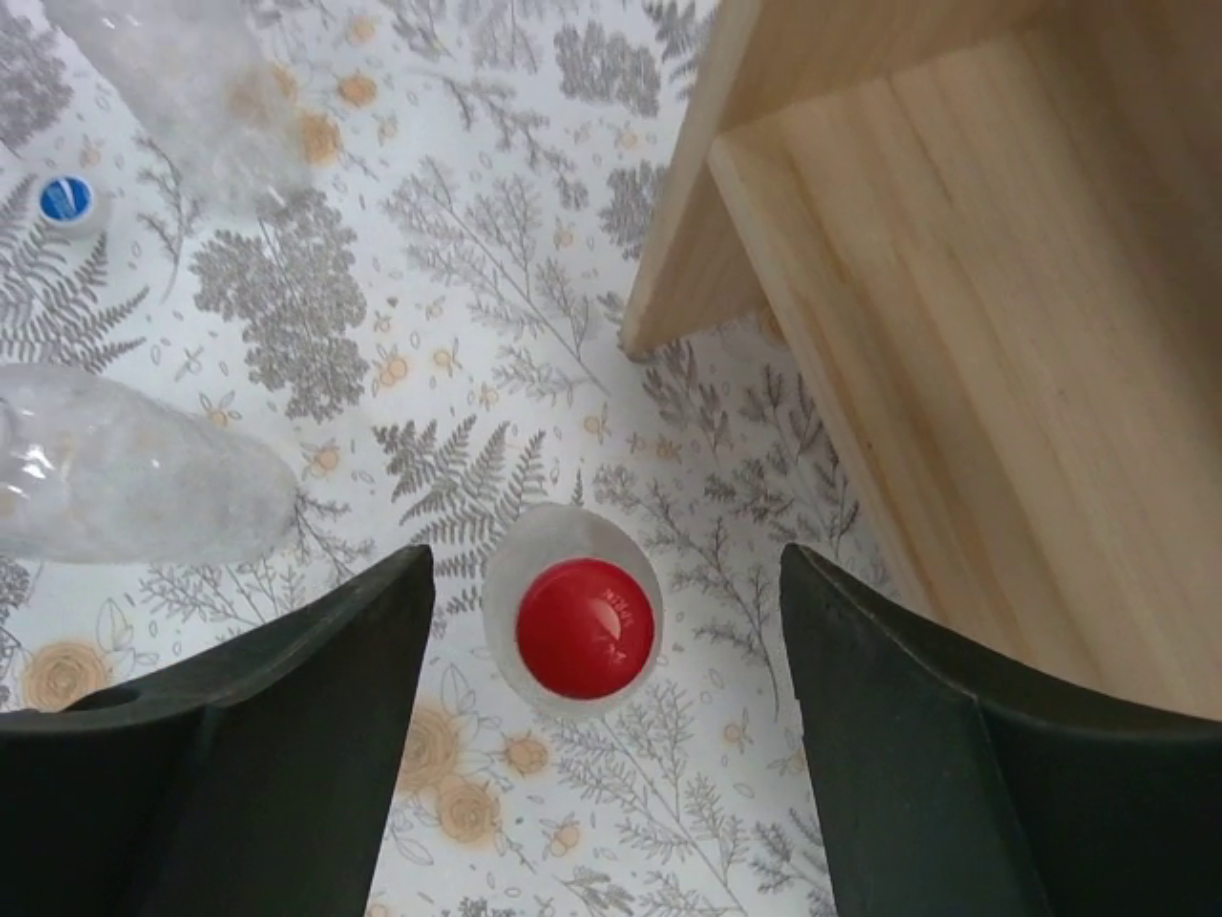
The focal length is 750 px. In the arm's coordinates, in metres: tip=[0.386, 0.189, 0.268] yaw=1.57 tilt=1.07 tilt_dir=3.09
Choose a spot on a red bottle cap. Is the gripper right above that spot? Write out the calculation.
Red bottle cap: pixel (583, 616)
Spot straight below the gripper: (598, 567)
Offset right in the picture ≈ -0.003 m
Offset up in the picture ≈ -0.011 m
Picture right, in the arm's axes = (cos(yaw), sin(yaw)) = (cos(1.57), sin(1.57)) = (0.001, 1.000)
Picture up, in the arm's axes = (-sin(yaw), cos(yaw)) = (-1.000, 0.001)
Move = offset right × picture right + offset up × picture up = -0.003 × (0.001, 1.000) + (-0.011) × (-1.000, 0.001) = (0.011, -0.003) m
Goal = tip + move = (0.386, 0.189) + (0.011, -0.003) = (0.397, 0.186) m
Distance to move = √(0.011² + (-0.003)²) = 0.011 m
Lined up (within 0.02 m)? 0.011 < 0.02, so yes
